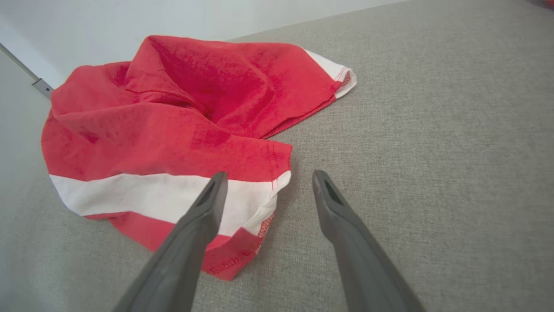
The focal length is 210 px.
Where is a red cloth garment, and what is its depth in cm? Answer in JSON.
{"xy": [162, 119], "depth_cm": 17.1}
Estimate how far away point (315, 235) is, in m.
0.131
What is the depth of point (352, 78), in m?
0.191
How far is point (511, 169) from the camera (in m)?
0.117
